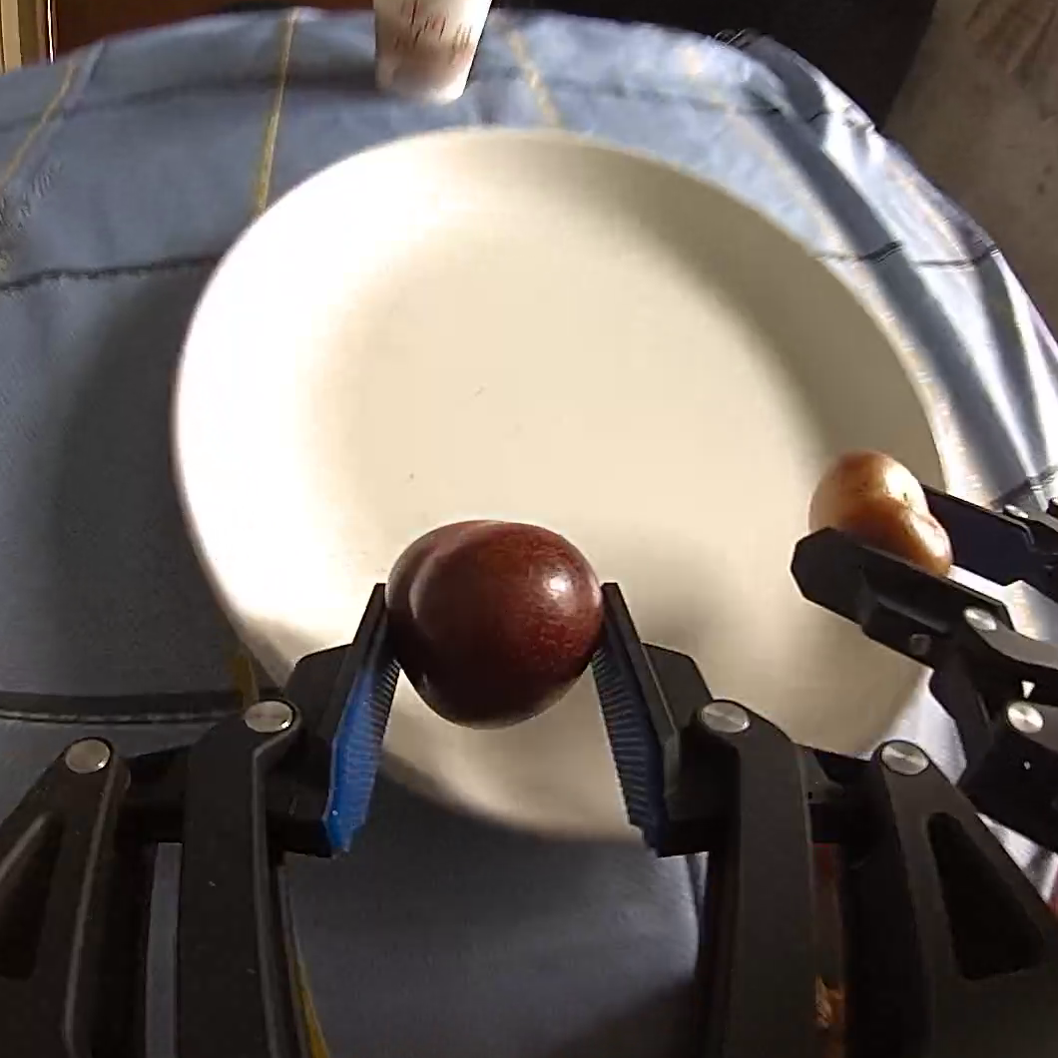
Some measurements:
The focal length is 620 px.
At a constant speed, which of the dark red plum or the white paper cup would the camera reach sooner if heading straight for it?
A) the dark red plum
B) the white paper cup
A
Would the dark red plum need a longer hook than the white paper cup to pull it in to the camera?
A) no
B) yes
A
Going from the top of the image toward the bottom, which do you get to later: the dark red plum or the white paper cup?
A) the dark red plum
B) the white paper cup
A
